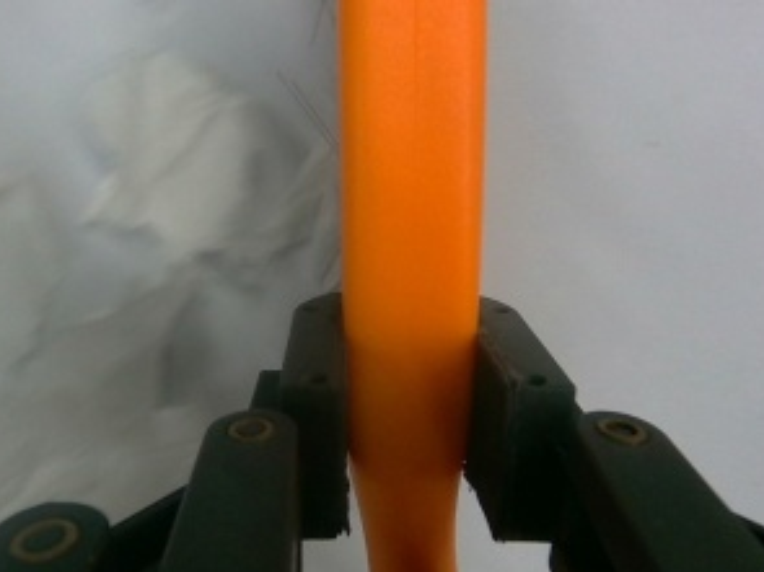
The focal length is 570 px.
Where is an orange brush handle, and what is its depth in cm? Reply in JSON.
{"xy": [410, 40], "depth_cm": 7.9}
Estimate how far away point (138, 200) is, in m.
0.146
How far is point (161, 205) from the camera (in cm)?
14.6
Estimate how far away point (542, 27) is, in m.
0.163
